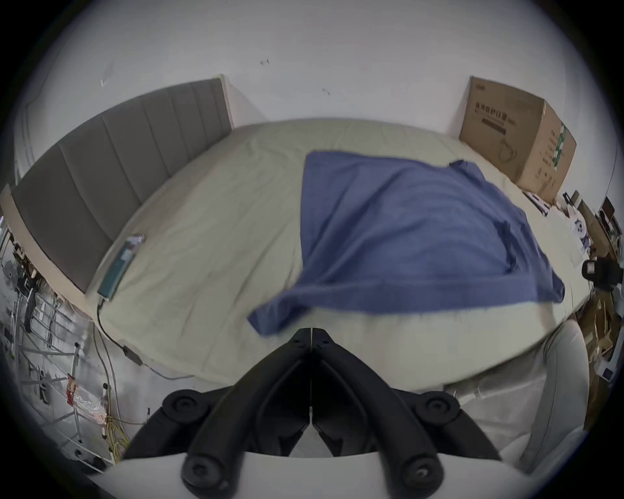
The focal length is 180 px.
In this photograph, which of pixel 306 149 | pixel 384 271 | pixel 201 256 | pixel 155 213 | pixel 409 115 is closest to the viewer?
pixel 384 271

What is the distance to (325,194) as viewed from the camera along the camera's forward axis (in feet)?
1.094

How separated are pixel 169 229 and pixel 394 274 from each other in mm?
408

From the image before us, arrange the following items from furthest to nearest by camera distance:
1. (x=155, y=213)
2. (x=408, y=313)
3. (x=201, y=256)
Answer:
1. (x=155, y=213)
2. (x=201, y=256)
3. (x=408, y=313)

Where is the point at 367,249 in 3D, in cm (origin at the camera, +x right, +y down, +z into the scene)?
(7.2, -0.1, 23.4)

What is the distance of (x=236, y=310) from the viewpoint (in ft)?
0.639

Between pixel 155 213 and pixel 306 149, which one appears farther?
pixel 306 149

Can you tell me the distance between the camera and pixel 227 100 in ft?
2.543

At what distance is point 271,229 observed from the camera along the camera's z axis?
0.920 ft

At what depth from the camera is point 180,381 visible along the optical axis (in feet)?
0.441

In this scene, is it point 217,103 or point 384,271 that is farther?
point 217,103

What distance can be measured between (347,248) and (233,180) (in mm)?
335

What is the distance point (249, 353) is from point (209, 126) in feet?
3.166

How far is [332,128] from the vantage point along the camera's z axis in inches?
26.91

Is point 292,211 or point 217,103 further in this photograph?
point 217,103

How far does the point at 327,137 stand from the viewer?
1.914 feet

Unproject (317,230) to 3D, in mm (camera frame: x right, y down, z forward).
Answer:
(7, -30, 272)

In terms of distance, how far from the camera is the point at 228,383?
0.459 ft

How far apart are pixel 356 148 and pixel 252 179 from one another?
0.328 m

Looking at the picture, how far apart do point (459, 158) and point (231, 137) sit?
3.402ft

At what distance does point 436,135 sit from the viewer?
0.743 metres

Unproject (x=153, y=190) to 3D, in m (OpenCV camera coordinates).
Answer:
(-0.526, -0.199, 0.443)

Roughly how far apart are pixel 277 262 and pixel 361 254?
11.0 cm
